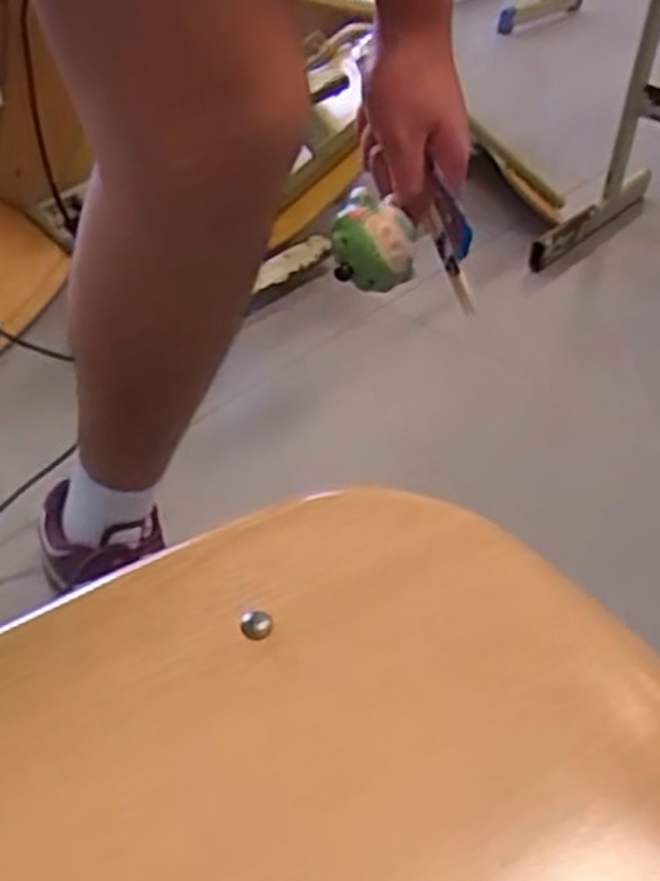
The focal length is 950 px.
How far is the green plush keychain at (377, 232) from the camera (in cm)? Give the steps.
Edge pixels: (368, 184), (368, 292)
True size ≈ 6.9 cm
Size in the image = 292 - 184 = 108 px
Distance from the camera = focal length * true size / size in the image = 950 * 6.9 / 108 = 60.7 cm
